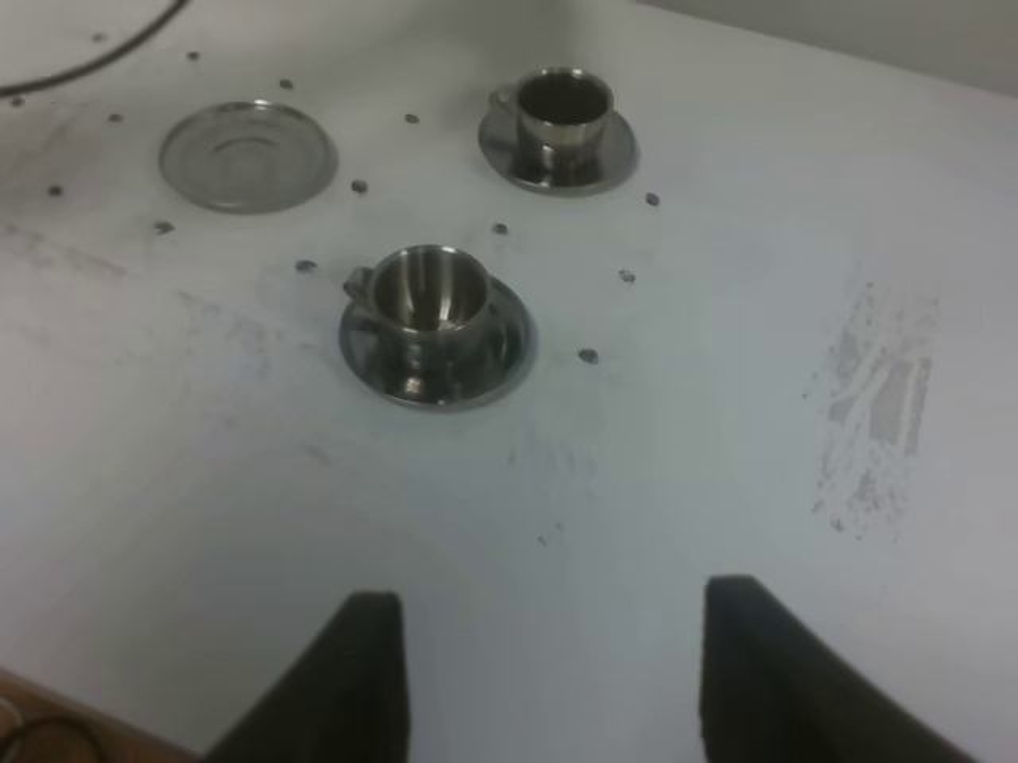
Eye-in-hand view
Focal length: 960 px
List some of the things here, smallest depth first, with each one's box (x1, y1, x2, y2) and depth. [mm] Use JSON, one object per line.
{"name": "metal cup", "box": [344, 245, 493, 372], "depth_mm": 468}
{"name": "metal saucer", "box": [339, 278, 534, 410], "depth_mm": 470}
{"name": "metal saucer", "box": [159, 100, 339, 215], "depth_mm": 563}
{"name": "metal cup", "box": [490, 68, 614, 175], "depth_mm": 570}
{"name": "metal saucer", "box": [479, 108, 639, 196], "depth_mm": 580}

